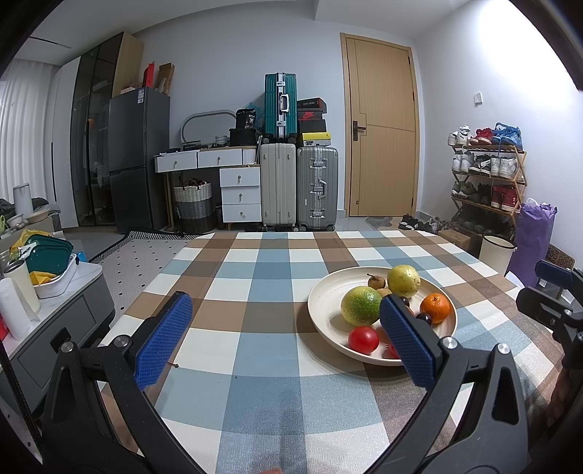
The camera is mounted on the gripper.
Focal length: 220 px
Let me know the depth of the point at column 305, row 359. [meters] 0.20
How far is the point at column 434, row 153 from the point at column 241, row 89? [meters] 2.24
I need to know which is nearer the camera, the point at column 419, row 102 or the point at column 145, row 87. point at column 145, row 87
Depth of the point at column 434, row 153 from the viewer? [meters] 2.04
